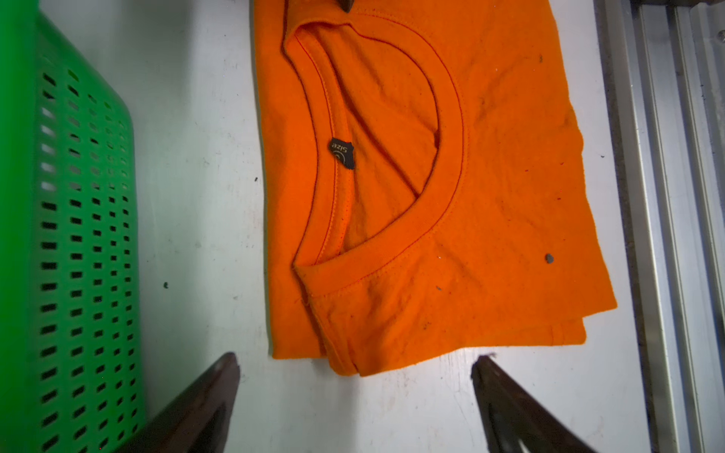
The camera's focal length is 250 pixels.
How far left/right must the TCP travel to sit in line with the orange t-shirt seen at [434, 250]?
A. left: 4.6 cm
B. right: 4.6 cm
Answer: B
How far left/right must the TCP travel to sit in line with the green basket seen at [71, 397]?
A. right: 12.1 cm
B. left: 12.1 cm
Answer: B
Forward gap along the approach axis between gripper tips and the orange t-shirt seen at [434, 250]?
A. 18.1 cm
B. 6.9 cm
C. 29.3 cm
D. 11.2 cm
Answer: B
